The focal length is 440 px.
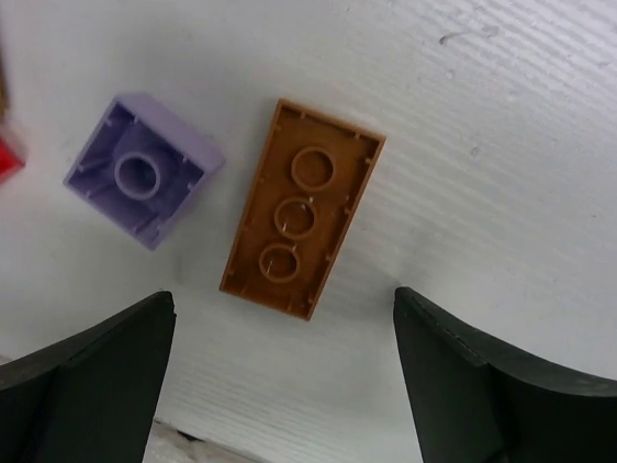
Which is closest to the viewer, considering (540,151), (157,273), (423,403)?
(423,403)

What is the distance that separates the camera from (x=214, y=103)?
0.134 m

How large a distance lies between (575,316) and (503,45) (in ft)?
0.311

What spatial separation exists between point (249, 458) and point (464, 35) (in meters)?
0.180

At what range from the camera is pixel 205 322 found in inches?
6.35

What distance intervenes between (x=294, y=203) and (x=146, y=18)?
2.73 inches

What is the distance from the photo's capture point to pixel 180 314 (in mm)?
161

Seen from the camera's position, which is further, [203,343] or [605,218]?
[203,343]

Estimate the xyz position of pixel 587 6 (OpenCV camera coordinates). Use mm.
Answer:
(75, -61, 119)

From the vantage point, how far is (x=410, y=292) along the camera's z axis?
137 millimetres

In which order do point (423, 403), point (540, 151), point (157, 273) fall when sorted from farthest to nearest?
point (157, 273)
point (540, 151)
point (423, 403)

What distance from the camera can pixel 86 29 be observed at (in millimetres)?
128

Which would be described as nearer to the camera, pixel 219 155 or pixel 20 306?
pixel 219 155

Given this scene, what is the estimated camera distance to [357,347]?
16.1 centimetres

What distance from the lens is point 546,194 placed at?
137 mm

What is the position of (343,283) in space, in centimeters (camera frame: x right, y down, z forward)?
(1.2, 1.8, 15.2)

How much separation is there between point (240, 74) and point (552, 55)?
0.089 meters

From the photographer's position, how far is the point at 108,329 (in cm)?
10.4

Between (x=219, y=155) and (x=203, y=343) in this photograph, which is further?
(x=203, y=343)

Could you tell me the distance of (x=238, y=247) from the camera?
13.9 centimetres

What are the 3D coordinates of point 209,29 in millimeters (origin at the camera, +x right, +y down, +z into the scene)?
(-29, -59, 126)

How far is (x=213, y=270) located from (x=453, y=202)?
0.278 ft

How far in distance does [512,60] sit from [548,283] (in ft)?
0.243
